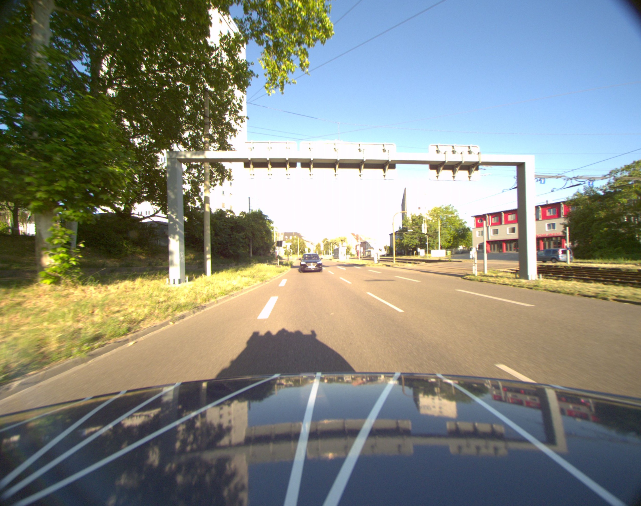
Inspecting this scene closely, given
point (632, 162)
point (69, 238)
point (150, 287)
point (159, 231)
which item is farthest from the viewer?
point (632, 162)

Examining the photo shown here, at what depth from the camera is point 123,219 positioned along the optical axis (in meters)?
20.2

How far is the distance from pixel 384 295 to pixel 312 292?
121 inches

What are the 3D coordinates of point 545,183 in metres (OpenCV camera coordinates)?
(13.95, -4.27, 14.64)

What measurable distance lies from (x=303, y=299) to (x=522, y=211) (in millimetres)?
11103

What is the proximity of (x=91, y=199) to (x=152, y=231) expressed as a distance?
1457 centimetres

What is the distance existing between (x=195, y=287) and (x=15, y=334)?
569 centimetres

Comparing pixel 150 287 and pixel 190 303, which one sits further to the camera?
pixel 150 287

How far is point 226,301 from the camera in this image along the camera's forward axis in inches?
325

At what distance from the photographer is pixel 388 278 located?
1429 centimetres

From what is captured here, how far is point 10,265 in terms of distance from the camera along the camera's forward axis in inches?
433

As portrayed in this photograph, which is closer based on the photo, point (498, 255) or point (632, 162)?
point (632, 162)

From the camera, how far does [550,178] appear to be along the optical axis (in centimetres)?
1468

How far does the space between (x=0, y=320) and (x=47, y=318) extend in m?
0.67

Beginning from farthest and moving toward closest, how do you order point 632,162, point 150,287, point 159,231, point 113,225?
point 632,162 > point 159,231 > point 113,225 > point 150,287

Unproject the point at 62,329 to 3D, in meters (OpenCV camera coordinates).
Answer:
(-5.18, 1.53, 4.62)

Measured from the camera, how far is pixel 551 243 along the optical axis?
58959 millimetres

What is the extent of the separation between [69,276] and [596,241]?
4958cm

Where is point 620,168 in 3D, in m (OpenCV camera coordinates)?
(46.28, -12.91, 36.50)

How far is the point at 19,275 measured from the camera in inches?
401

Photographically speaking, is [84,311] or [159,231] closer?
[84,311]

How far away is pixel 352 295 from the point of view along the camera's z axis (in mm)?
8793

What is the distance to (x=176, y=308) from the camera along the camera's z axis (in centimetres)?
652
